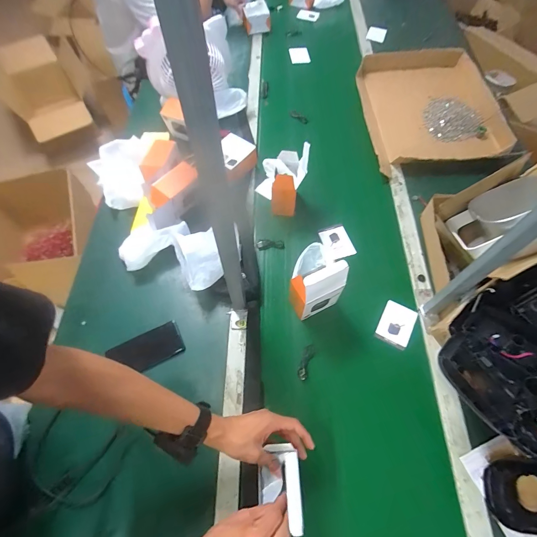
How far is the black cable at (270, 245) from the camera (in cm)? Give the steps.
Edges: (256, 245), (284, 244)
Actual size parallel to the image plane ~ 7.3 cm
Size in pixels = sqrt((284 - 256)**2 + (245 - 244)**2) = 28 px
Focal length ~ 310 px
Distance from the camera = focal length * actual size / size in pixels = 310 * 7.3 / 28 = 80.8 cm
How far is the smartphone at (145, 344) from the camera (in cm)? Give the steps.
Edges: (106, 357), (176, 324)
Actual size parallel to the image plane ~ 16.9 cm
Size in pixels = sqrt((176 - 106)**2 + (357 - 324)**2) = 77 px
Distance from the camera = focal length * actual size / size in pixels = 310 * 16.9 / 77 = 68.0 cm
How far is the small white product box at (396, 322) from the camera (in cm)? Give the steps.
Edges: (404, 306), (388, 343)
Actual size parallel to the image plane ~ 9.4 cm
Size in pixels = sqrt((404 - 388)**2 + (343 - 306)**2) = 40 px
Distance from the camera = focal length * actual size / size in pixels = 310 * 9.4 / 40 = 72.8 cm
